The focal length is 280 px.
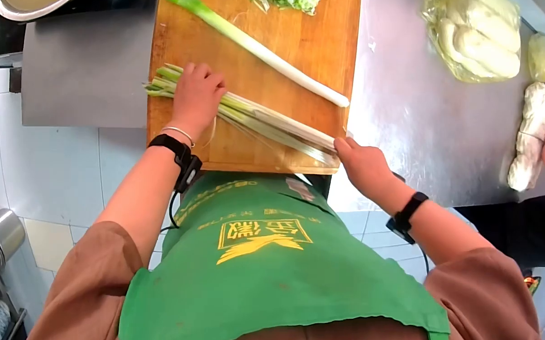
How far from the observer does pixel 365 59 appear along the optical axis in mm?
612

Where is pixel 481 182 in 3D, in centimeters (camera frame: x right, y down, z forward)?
(77.2, 4.9, 81.7)

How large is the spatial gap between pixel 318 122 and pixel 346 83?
0.355 feet

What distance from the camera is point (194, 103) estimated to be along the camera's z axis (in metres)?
0.443

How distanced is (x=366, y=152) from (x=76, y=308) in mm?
475

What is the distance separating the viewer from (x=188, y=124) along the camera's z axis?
1.426ft

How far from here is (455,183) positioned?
2.572 feet

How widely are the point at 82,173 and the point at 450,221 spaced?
154.5cm

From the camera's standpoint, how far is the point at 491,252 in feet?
0.896

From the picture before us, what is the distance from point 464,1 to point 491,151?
0.554 meters

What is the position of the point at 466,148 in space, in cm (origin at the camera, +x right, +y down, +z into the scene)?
(62.7, -6.5, 74.4)

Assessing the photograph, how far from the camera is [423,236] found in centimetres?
38.2

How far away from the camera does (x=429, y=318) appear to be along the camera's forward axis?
0.156 meters

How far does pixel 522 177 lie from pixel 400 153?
28.79 inches

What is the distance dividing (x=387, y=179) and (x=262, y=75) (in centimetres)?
31.8

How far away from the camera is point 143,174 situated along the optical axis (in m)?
0.358

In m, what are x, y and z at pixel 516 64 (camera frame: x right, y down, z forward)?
(0.796, -0.340, 0.593)

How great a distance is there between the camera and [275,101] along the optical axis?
1.865 ft
